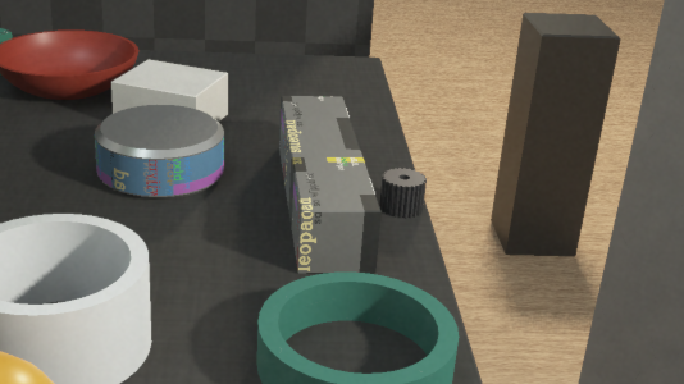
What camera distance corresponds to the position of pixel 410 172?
2.009ft

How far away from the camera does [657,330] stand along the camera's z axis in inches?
34.73

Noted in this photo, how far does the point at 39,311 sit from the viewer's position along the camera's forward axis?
0.40m

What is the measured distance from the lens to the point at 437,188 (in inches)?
99.44

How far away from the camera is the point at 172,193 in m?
0.60

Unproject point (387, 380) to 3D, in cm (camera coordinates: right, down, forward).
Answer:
(2.0, 8.2, 41.5)

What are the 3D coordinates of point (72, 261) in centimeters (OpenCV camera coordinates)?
(-13.9, 3.6, 48.3)

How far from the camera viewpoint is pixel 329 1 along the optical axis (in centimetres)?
103.4

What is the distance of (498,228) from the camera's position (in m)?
2.29

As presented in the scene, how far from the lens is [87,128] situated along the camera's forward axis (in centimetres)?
69.8

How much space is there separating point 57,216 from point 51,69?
1.143 ft
